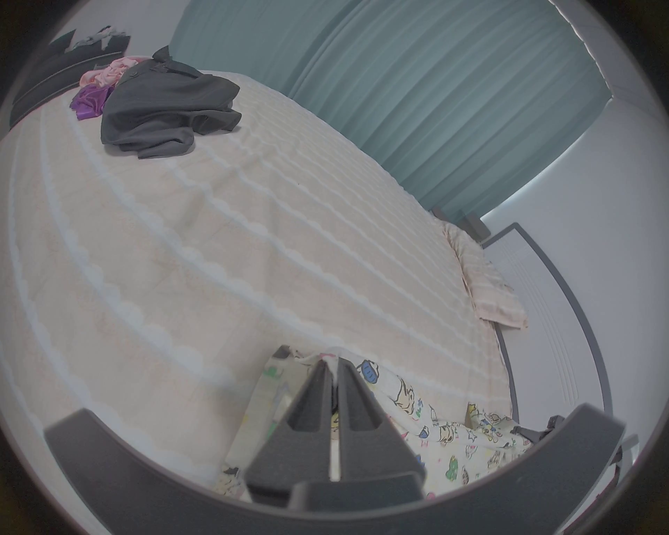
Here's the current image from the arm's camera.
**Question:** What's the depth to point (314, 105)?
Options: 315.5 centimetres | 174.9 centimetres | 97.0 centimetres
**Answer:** 97.0 centimetres

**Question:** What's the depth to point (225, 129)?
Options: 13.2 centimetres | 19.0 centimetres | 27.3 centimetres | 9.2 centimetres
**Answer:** 27.3 centimetres

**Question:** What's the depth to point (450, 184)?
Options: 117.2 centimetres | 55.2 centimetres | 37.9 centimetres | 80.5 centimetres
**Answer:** 117.2 centimetres

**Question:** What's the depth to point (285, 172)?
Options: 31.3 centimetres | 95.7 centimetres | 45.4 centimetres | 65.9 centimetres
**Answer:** 31.3 centimetres

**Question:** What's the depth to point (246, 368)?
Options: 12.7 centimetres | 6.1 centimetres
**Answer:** 12.7 centimetres

